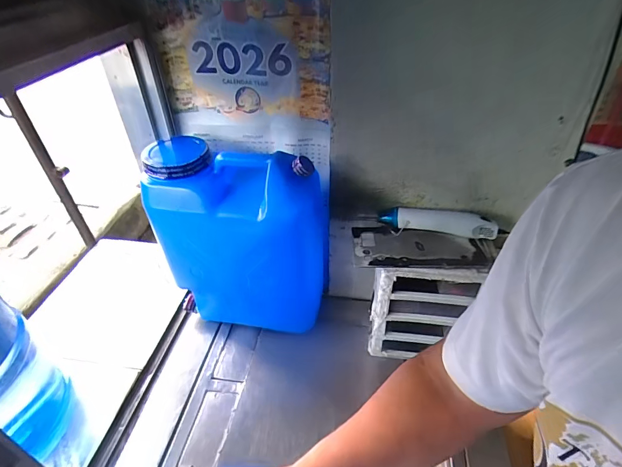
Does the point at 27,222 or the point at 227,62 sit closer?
the point at 227,62

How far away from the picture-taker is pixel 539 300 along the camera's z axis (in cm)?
23.4

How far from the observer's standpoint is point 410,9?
45.6 centimetres

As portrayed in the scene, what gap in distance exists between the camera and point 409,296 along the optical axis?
2.307 feet

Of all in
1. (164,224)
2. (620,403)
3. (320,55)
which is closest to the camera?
(620,403)

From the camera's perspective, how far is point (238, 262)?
2.443ft

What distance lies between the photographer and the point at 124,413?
758 mm

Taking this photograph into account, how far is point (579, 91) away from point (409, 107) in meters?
0.256

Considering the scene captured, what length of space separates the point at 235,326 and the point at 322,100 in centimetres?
54.3

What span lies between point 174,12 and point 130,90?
0.168 m

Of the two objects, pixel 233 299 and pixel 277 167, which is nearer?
pixel 277 167

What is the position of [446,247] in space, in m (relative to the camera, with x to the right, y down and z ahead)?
(0.260, 0.027, 0.712)

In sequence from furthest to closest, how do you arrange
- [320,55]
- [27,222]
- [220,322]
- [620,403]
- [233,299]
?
[27,222] → [220,322] → [233,299] → [320,55] → [620,403]

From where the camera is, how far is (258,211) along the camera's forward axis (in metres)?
0.662

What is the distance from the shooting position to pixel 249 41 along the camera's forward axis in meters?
0.649

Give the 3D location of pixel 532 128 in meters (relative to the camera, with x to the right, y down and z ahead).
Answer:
(0.370, -0.176, 0.622)

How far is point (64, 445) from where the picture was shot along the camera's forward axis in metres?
0.702

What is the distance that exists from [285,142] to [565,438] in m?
0.649

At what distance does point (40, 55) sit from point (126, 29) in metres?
0.215

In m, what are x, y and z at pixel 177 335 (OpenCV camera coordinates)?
(-0.318, 0.244, 0.889)

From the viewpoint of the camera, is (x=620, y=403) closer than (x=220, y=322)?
Yes

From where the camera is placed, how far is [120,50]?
671 millimetres

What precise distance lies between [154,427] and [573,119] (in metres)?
0.930
